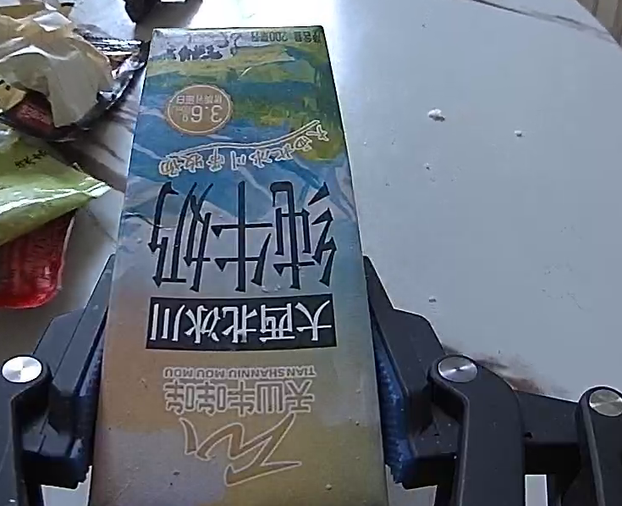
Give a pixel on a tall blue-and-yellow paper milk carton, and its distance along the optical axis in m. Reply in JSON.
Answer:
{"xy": [240, 272], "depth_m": 0.100}

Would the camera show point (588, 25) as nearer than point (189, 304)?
No

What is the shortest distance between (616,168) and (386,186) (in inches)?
3.76

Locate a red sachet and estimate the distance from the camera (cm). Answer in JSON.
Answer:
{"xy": [24, 272], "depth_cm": 17.8}

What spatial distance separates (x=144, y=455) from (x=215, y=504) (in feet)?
0.05

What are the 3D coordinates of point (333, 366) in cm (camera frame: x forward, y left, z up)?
(9.3, -0.4, -2.1)

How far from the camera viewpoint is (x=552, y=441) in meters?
0.08

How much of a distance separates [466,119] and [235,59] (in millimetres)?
121

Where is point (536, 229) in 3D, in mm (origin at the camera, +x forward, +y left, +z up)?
(172, -79, 5)

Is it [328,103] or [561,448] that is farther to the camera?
[328,103]

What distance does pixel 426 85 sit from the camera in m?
0.22

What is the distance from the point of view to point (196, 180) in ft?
0.35

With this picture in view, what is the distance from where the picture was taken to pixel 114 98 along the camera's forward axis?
237 mm

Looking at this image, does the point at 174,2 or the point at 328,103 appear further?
the point at 174,2

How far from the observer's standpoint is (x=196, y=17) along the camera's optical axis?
0.925 feet

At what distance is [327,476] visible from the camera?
0.08 m

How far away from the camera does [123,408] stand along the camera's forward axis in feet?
0.28

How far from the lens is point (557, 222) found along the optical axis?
0.17 metres

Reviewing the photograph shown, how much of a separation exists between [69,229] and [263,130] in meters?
0.12
